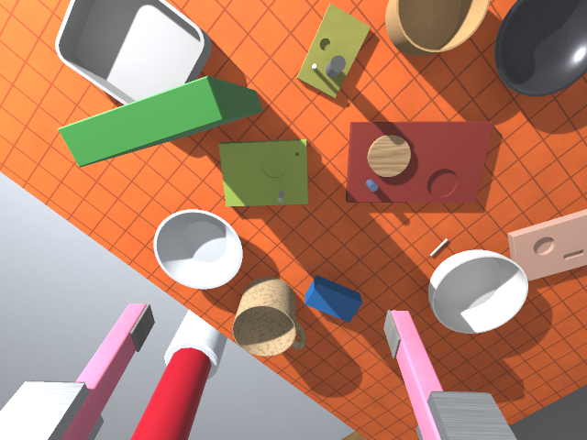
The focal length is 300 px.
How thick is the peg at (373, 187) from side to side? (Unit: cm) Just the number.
1.0
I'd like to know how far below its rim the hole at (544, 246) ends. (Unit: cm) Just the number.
0.6
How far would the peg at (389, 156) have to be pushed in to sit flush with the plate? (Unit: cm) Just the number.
0.8
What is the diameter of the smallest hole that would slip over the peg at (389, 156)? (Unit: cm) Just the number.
5.1
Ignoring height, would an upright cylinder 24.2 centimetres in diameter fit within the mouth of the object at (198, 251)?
No
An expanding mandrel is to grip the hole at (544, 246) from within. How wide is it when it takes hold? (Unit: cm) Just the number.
2.8
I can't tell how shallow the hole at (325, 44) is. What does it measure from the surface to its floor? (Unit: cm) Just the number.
0.4
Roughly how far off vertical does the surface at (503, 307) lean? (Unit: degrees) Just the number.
15
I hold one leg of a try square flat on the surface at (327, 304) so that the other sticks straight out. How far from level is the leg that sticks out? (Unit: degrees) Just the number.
90
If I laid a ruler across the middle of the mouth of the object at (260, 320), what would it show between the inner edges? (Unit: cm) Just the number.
8.4
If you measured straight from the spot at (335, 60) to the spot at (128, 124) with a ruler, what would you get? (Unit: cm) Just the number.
20.1
